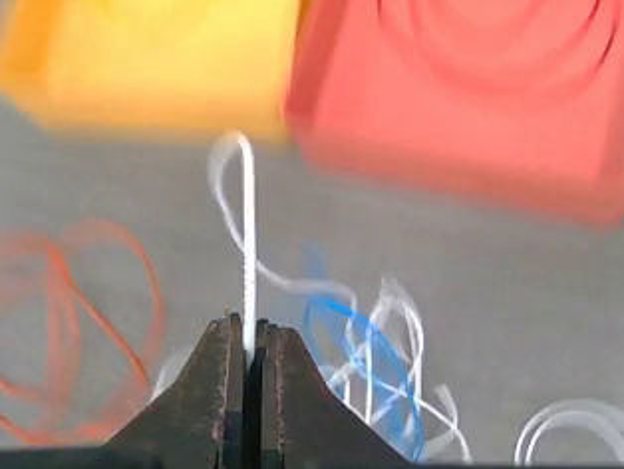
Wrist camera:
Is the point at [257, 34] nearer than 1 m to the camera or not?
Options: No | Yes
Yes

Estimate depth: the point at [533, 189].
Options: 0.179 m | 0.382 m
0.382 m

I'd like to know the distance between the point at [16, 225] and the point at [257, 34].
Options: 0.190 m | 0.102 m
0.190 m

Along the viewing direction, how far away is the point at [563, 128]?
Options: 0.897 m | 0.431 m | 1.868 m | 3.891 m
0.431 m

